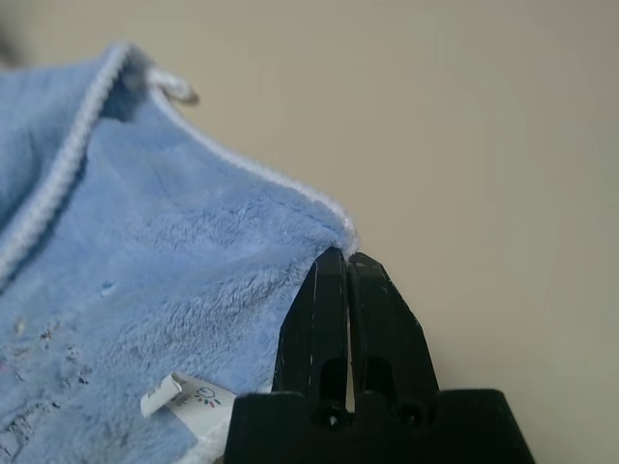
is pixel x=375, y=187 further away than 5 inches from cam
Yes
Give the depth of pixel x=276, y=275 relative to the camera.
14.4 centimetres
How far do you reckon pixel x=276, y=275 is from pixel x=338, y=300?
5.1 centimetres
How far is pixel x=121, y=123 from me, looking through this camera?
19.7 centimetres
